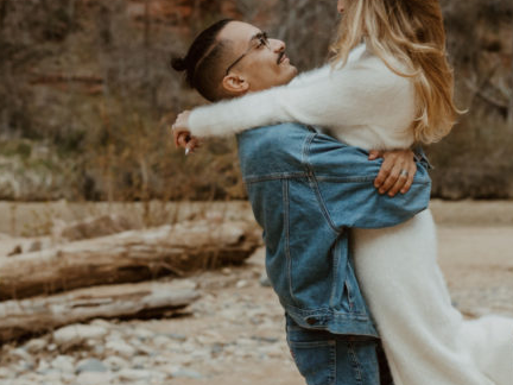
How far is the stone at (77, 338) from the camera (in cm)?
656.2
